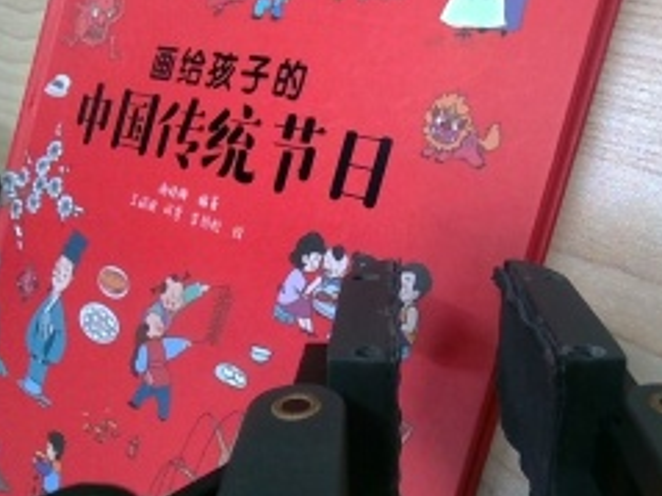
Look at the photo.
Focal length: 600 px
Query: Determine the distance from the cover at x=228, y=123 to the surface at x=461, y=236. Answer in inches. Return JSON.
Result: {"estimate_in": 3.2}
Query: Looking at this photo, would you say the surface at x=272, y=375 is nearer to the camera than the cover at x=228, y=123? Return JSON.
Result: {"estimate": true}
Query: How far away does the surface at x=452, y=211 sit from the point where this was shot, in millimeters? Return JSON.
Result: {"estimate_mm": 105}
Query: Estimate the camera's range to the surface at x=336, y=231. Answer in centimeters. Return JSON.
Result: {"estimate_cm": 12.5}
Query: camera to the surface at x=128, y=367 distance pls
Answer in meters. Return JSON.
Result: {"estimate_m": 0.170}
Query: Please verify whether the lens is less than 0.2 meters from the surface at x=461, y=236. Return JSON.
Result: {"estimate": true}
